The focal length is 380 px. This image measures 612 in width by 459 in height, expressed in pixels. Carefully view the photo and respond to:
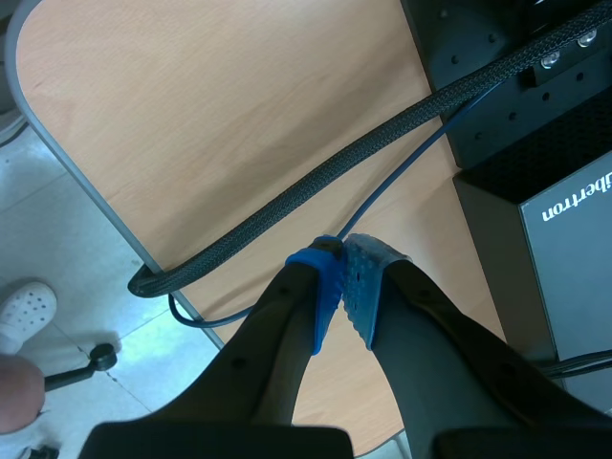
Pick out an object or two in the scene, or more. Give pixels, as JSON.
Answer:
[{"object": "black cable", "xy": [371, 142]}]

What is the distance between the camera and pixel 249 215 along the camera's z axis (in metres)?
0.276

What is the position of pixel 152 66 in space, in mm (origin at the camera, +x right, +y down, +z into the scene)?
(-96, -105, 229)

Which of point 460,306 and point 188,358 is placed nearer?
point 460,306

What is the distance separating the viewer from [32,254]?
3.106 feet

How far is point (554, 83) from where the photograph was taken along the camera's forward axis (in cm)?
28.1

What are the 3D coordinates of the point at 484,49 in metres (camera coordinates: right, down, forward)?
(0.123, -0.132, 0.261)

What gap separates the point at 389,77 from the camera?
0.262m

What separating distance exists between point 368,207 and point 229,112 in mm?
122

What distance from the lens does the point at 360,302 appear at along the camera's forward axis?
12.0 cm

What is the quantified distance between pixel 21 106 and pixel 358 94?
211 millimetres

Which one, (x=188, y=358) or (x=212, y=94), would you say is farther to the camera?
(x=188, y=358)

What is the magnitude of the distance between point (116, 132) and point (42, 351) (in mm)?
1097

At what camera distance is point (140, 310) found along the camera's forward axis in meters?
1.066

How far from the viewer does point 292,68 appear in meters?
0.246

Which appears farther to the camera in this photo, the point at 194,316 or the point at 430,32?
the point at 194,316

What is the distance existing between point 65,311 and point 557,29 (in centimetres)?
118.8

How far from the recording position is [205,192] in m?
0.264
